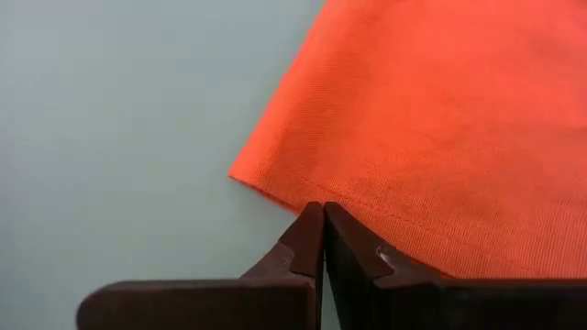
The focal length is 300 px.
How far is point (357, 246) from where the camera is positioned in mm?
73

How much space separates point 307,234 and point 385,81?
0.287 ft

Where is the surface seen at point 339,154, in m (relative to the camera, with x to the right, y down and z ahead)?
(0.019, -0.005, 0.128)

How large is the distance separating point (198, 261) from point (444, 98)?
131 millimetres

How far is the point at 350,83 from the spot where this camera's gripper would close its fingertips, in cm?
6.2

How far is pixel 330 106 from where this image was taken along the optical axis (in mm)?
131

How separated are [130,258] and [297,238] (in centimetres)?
9.8

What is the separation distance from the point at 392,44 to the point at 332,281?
107 millimetres

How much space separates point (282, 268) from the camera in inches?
2.45

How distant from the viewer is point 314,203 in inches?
4.24

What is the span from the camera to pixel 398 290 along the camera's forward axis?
0.047 meters

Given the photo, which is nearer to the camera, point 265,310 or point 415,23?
point 265,310

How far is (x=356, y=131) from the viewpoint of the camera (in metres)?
0.131

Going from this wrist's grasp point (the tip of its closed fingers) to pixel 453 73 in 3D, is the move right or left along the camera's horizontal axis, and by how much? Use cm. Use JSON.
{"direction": "right", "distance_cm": 6.2}

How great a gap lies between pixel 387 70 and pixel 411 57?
1.3 centimetres

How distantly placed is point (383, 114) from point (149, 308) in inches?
4.69

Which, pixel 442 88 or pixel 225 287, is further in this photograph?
pixel 442 88

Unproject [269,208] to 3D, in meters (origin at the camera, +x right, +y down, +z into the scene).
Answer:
(-0.012, 0.018, 0.130)

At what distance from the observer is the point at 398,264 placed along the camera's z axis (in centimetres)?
6.4

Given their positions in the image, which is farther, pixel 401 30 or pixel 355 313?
pixel 401 30

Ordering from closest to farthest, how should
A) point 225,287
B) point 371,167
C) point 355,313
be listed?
point 225,287
point 355,313
point 371,167

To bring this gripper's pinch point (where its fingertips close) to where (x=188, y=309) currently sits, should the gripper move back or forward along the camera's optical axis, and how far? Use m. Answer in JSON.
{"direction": "back", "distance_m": 0.073}

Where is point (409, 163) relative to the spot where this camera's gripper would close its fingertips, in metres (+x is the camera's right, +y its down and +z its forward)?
(0.038, -0.020, 0.017)

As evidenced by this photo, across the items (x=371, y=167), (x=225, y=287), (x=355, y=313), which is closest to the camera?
(x=225, y=287)

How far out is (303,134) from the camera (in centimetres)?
12.9

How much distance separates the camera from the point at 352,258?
69 mm

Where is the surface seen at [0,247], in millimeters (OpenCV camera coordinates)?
(-147, 40, 147)
